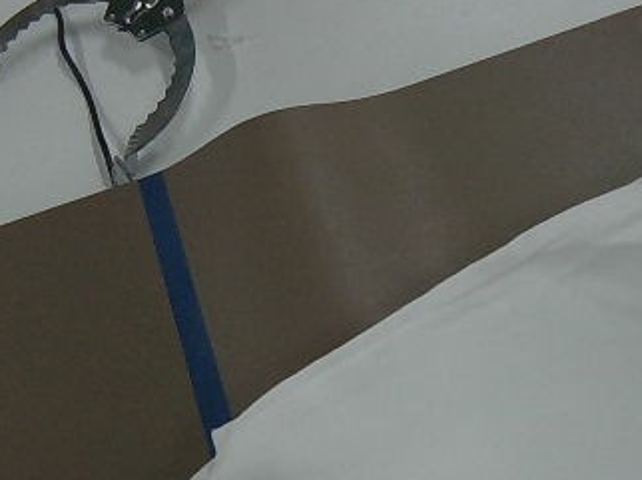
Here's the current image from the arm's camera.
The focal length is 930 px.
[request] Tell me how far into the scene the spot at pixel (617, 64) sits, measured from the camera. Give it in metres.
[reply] 0.36
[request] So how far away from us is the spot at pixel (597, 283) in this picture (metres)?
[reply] 0.31
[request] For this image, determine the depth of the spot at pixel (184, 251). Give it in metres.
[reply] 0.34
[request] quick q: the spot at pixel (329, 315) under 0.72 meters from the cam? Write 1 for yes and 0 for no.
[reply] 1
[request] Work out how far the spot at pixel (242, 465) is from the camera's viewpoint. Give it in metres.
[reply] 0.28
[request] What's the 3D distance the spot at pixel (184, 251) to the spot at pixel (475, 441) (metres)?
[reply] 0.13
